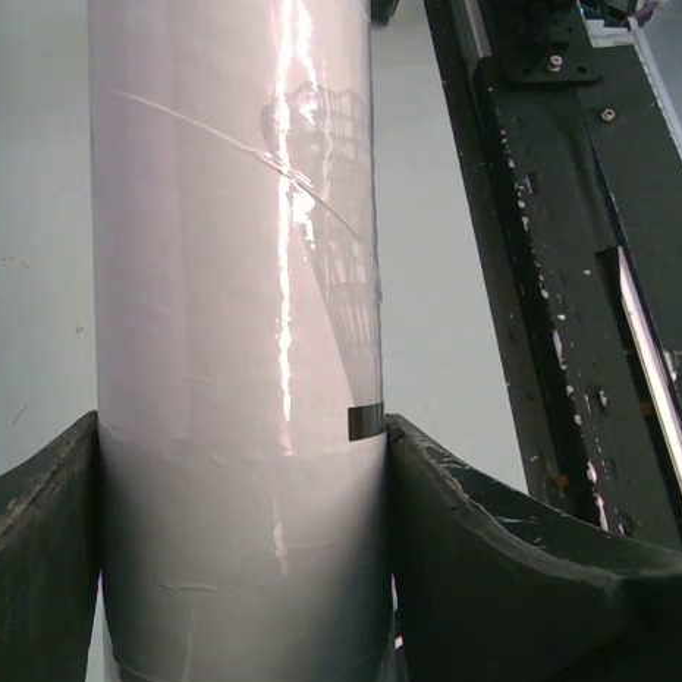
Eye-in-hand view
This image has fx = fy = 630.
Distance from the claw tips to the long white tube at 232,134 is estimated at 0.069 metres.
